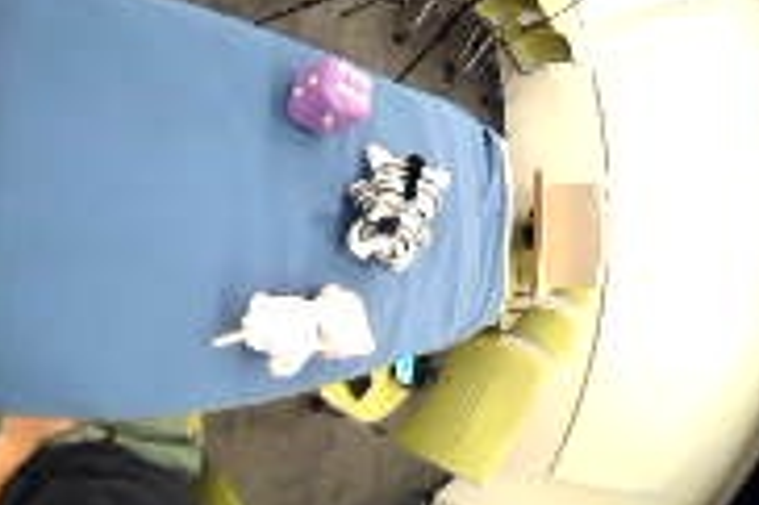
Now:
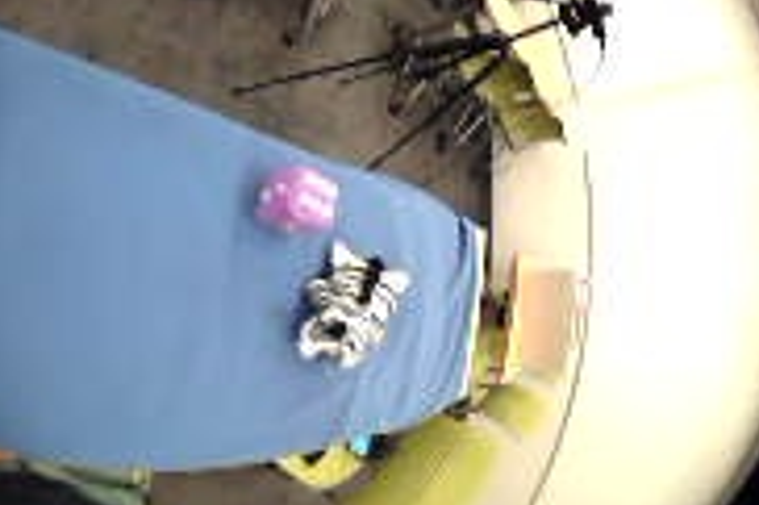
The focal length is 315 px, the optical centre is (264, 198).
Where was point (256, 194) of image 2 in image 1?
[287, 92]
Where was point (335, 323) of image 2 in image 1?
[385, 220]
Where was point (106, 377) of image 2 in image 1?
[151, 302]
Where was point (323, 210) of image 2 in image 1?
[359, 100]
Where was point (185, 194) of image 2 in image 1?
[214, 97]
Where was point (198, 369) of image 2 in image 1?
[248, 283]
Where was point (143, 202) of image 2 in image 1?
[171, 107]
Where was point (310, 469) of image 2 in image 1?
[356, 403]
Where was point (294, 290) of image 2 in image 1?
[335, 193]
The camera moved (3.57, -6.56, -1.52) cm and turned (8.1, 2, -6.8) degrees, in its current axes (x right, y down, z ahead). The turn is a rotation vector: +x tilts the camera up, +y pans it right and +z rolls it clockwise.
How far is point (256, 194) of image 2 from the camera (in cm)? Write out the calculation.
Match in image 1: (287, 92)
Lens distortion: small
Without the rotation = (287, 92) rotated by (-8.1, -2, 6.8) degrees = (285, 142)
Parallax in y = 142 - 194 = -52 px
Pixels from centre = 142 - 198 = -56 px
Depth = (focal length * move down - pixels from centre * move ahead) / parallax = (315 * (-6.56) - (-56) * (-1.52)) / (-52) = (-2066.4 - 85.12) / (-52) = -2151.52 / (-52) = 41.4 cm
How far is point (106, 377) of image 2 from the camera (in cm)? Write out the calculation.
Match in image 1: (151, 302)
Lens distortion: too large to triangulate
Depth by eye ≈ 29.0 cm
